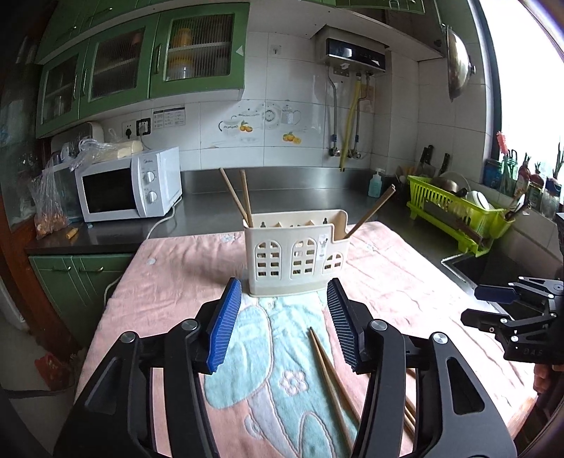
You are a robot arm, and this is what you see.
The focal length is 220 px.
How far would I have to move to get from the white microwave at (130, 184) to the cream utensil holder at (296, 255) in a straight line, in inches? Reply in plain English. About 27.3in.
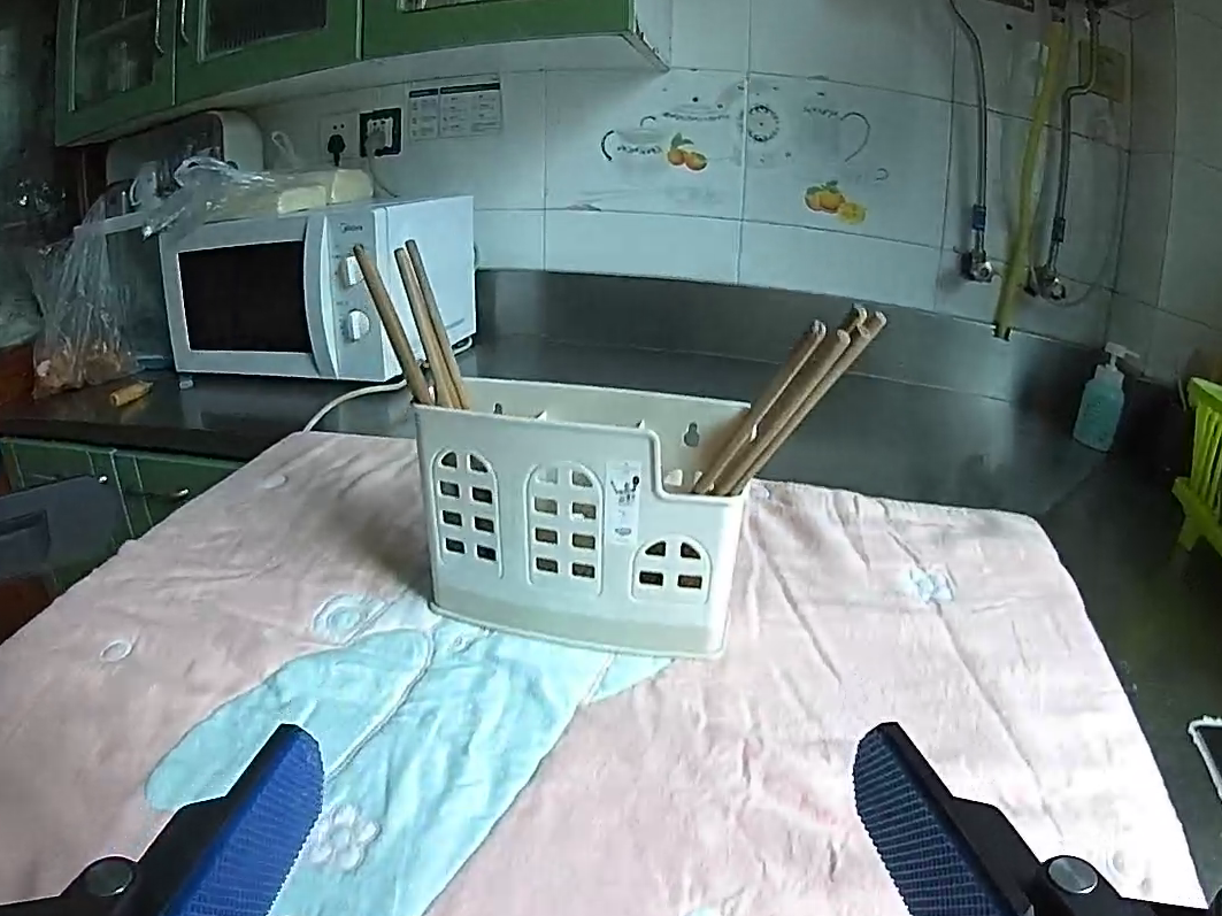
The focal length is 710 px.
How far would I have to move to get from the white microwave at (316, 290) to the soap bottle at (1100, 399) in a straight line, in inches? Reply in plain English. About 44.7in.
